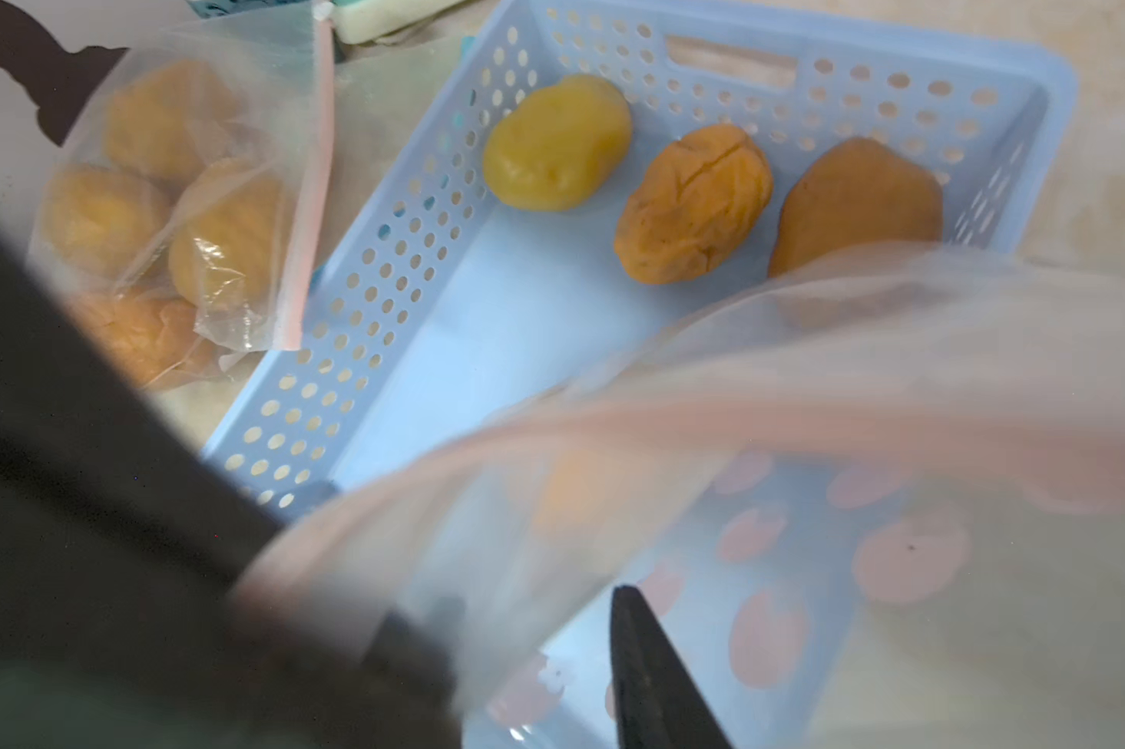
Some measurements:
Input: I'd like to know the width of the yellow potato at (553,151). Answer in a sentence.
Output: I'd put it at 6.2 centimeters.
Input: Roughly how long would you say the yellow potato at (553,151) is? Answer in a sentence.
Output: I'd guess 8.8 centimeters.
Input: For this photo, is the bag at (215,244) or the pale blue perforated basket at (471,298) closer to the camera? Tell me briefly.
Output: Should be the bag.
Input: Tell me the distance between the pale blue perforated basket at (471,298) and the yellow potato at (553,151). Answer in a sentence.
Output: I'd say 9.7 centimeters.
